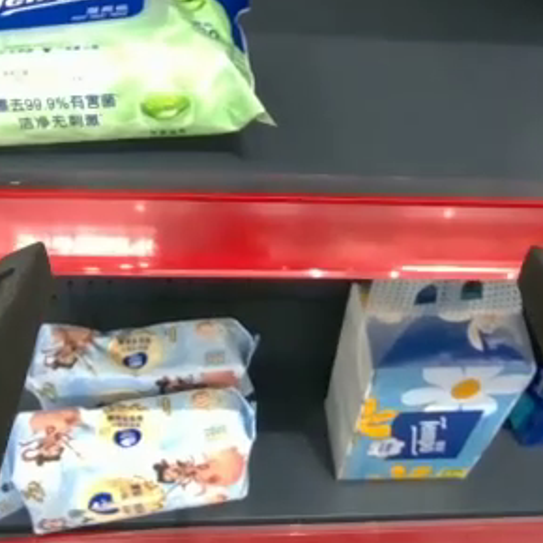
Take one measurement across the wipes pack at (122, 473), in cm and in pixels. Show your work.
Real size: about 10.6 cm
Opposite edges: (113, 404), (128, 517)
Size in pixels = sqrt((128 - 113)^2 + (517 - 404)^2) = 114 px
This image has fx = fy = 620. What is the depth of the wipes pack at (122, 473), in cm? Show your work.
Depth = focal length * real size / size in pixels = 620 * 10.6 / 114 = 57.6 cm
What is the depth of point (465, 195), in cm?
28.9
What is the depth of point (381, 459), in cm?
59.4
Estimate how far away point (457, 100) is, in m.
0.340
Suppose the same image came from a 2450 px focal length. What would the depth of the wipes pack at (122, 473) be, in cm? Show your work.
Depth = focal length * real size / size in pixels = 2450 * 10.6 / 114 = 227.8 cm
